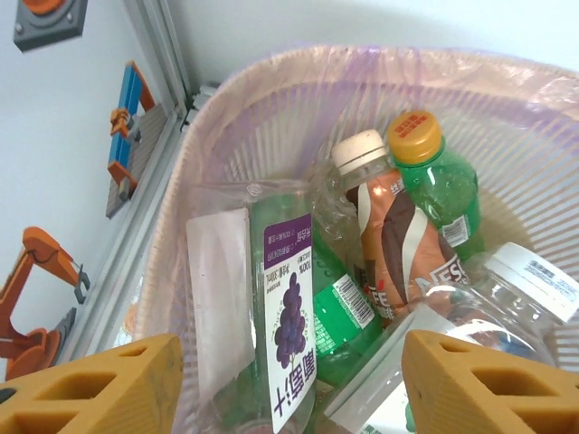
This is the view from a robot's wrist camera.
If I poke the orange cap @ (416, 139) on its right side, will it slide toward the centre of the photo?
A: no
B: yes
B

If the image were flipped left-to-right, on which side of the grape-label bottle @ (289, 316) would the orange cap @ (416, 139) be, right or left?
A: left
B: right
A

